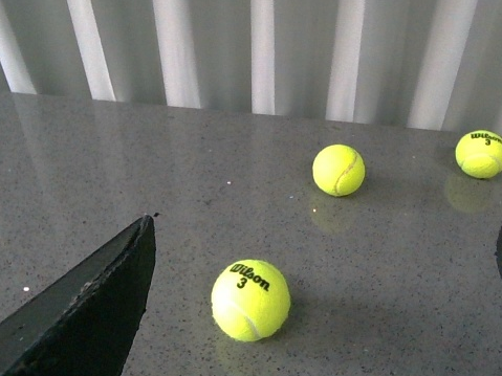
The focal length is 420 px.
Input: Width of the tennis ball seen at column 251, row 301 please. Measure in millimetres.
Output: 68 mm
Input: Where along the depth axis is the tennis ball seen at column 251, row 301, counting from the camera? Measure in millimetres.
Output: 339 mm
